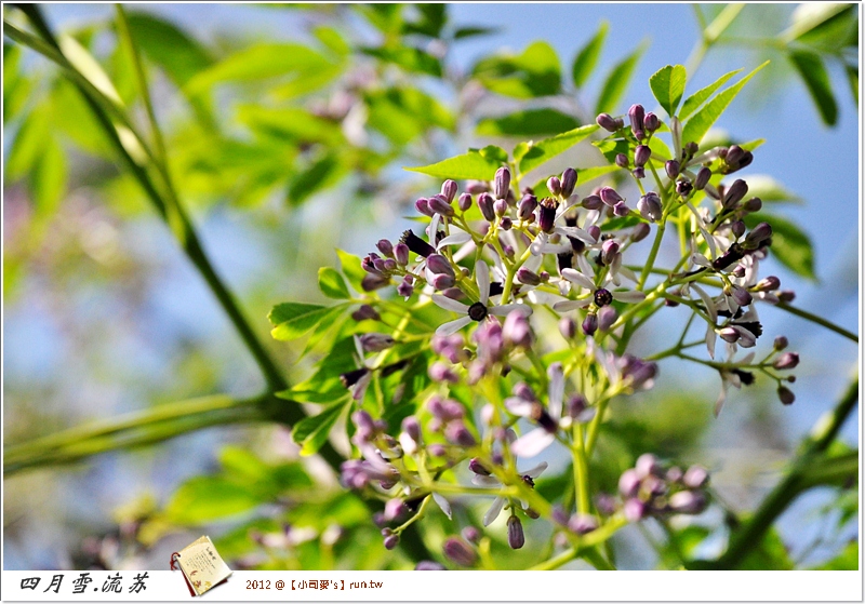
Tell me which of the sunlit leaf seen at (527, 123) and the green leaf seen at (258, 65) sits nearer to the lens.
Comparing how far the sunlit leaf seen at (527, 123) and the green leaf seen at (258, 65) are from the camera, the nearer is the sunlit leaf.
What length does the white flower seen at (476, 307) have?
At its longest, the white flower seen at (476, 307) measures roughly 20 millimetres.
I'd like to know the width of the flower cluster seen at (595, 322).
For the flower cluster seen at (595, 322), the width is 109 millimetres.
